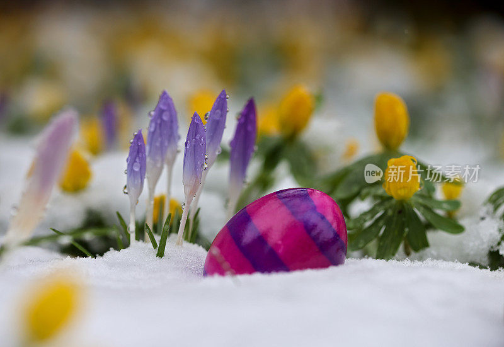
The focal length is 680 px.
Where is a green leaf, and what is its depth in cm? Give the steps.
Pixel: (392, 234)
Endpoints: (383, 258), (402, 205)
Apparent size = √((402 − 383)² + (258 − 205)²) = 56 px
Real size ≈ 2.4 cm
Distance = focal length × real size / apparent size = 680 × 2.4 / 56 = 29.1 cm
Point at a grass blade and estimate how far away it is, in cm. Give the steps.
Pixel: (164, 237)
Endpoints: (159, 257), (169, 213)
Apparent size = √((169 − 159)² + (257 − 213)²) = 45 px
Real size ≈ 1.7 cm
Distance = focal length × real size / apparent size = 680 × 1.7 / 45 = 25.7 cm
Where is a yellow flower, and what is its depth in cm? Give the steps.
Pixel: (390, 119)
Endpoints: (387, 92), (394, 149)
Apparent size = √((394 − 387)² + (149 − 92)²) = 57 px
Real size ≈ 2.7 cm
Distance = focal length × real size / apparent size = 680 × 2.7 / 57 = 32.2 cm
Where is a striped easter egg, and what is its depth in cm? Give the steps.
Pixel: (281, 235)
Endpoints: (206, 255), (344, 220)
Apparent size = √((344 − 206)² + (255 − 220)²) = 142 px
Real size ≈ 5.1 cm
Distance = focal length × real size / apparent size = 680 × 5.1 / 142 = 24.4 cm
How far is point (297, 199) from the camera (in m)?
0.249
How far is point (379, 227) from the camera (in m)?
0.293
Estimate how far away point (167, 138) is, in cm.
27.1
